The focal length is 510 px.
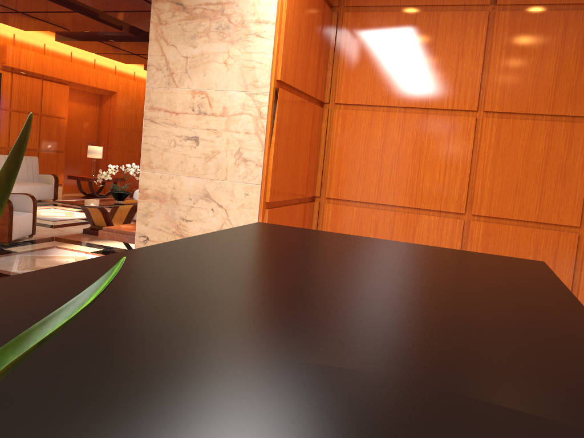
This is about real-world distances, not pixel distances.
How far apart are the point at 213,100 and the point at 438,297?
8.86 ft

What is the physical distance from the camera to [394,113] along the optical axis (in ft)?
13.4

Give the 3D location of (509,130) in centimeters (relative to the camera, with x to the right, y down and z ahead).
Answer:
(164, -52, 382)

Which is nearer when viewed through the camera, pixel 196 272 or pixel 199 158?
pixel 196 272

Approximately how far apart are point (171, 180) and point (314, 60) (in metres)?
1.43

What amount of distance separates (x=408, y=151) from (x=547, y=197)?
107cm

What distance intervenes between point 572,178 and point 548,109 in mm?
538

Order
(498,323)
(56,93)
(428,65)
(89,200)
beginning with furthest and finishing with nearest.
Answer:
(56,93) → (89,200) → (428,65) → (498,323)

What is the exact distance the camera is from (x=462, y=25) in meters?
3.90

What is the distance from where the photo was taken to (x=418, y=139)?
159 inches

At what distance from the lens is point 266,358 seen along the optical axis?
1.94ft

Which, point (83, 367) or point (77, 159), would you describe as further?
point (77, 159)

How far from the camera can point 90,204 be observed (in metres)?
7.16

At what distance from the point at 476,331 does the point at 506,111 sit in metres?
3.44

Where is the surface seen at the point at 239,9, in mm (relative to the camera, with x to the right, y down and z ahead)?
(-344, -1233, 3299)

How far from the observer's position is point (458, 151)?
395 centimetres

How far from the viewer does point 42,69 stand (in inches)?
435

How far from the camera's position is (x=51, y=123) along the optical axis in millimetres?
11642

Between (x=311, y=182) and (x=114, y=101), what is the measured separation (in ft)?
35.3

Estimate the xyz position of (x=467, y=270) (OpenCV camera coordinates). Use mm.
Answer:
(440, 179, 1267)

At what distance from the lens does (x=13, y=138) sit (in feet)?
35.2

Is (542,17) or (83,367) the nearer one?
(83,367)

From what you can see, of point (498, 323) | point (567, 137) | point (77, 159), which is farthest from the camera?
point (77, 159)
